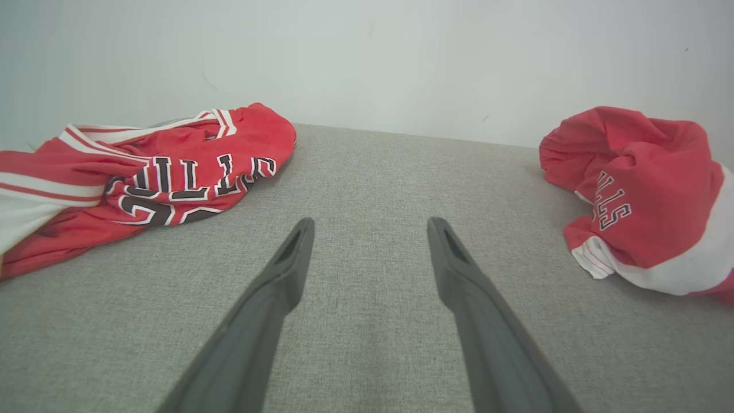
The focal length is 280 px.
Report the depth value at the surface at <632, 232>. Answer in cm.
It's about 20.8 cm away.
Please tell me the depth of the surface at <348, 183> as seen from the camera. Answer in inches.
About 11.5 in from the camera.
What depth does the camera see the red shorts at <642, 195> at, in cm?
Estimated at 20.4 cm.
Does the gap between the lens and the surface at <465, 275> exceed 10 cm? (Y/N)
N
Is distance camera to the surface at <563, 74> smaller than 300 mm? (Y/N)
N
